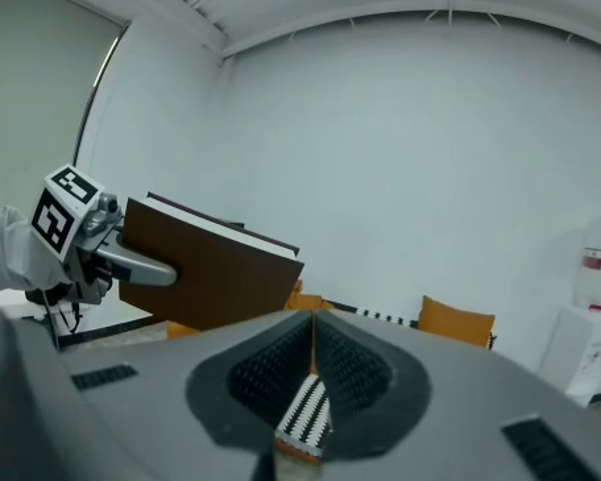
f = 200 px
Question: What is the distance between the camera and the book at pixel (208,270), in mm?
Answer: Roughly 225 mm.

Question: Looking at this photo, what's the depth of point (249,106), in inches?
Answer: About 56.4 in.

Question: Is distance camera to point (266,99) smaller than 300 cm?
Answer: yep

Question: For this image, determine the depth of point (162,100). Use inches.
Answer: I'd say 48.9 in.

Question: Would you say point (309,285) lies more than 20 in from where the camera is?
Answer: yep

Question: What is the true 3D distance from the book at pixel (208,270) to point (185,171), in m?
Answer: About 1.815 m.

